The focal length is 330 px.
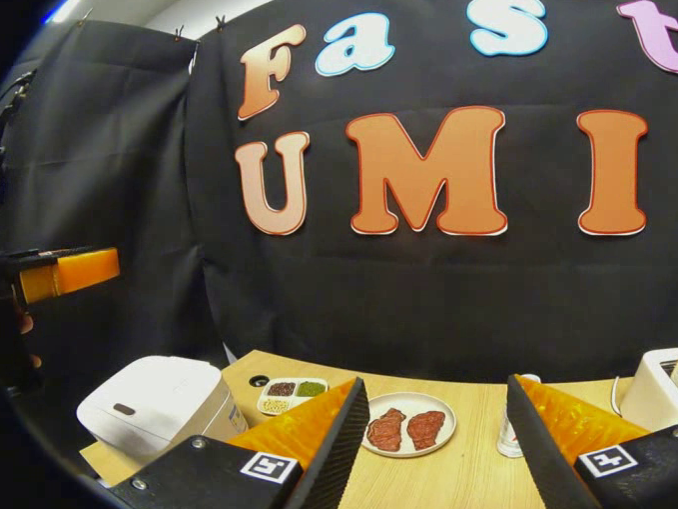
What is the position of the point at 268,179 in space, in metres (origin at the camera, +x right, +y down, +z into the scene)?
(-0.220, -0.244, 0.918)

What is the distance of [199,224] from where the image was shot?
1169 mm

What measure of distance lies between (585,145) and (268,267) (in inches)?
36.78

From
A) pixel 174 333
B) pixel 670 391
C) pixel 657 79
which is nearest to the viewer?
pixel 670 391

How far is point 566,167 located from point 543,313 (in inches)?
14.70

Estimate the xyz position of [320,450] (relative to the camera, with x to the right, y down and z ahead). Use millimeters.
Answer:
(-12, 76, 92)

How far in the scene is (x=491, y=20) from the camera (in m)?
0.503

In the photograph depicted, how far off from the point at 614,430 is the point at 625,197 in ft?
2.154

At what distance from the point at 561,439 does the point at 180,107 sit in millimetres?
1451

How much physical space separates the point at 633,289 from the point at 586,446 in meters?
0.687

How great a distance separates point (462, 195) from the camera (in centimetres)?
63.9

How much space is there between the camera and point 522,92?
1.700ft

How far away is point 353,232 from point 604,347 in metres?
0.703

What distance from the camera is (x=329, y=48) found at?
73.1cm

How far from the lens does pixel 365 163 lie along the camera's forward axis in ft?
2.429

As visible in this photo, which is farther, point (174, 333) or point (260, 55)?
point (174, 333)

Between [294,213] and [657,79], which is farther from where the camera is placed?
[294,213]

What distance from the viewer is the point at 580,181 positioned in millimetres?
499

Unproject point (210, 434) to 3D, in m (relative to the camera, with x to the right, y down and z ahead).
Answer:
(-0.240, 0.326, 0.419)

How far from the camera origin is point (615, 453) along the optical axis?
0.156ft

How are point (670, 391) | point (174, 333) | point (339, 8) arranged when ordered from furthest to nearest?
1. point (174, 333)
2. point (339, 8)
3. point (670, 391)

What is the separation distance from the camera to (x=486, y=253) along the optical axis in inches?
25.15
